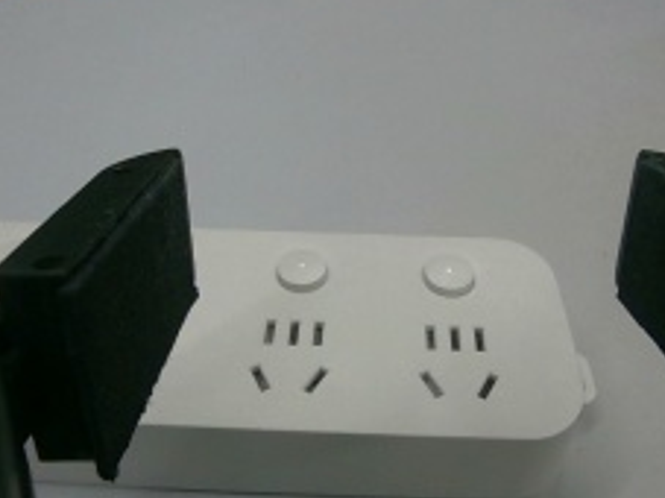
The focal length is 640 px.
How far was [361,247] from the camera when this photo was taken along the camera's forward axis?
199 millimetres

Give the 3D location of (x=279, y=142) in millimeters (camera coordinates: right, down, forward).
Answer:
(-24, -49, 292)

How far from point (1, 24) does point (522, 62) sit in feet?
1.038

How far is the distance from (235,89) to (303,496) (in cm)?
21.9

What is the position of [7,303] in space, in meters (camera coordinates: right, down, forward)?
(-0.037, 0.006, 0.074)

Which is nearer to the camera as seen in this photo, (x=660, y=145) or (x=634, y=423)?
(x=634, y=423)

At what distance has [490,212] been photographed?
0.252 metres

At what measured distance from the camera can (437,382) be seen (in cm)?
16.3

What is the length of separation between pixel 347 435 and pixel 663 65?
29.5 cm

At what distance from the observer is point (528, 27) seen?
1.233 ft

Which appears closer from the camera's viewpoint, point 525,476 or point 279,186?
point 525,476

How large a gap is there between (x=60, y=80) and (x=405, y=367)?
0.266 m

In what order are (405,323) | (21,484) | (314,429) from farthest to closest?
1. (405,323)
2. (314,429)
3. (21,484)

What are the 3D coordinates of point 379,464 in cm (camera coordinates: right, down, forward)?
(1.2, 5.3, 16.0)

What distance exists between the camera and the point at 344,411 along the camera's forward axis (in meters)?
0.158

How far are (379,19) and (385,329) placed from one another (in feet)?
0.888

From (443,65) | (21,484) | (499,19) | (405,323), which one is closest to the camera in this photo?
(21,484)

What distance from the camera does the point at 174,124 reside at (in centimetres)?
30.6

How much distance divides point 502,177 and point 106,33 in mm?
258

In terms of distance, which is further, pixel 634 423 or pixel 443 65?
pixel 443 65

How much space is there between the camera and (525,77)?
1.087 feet

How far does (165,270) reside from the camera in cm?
9.8

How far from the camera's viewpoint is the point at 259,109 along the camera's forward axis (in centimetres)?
31.3
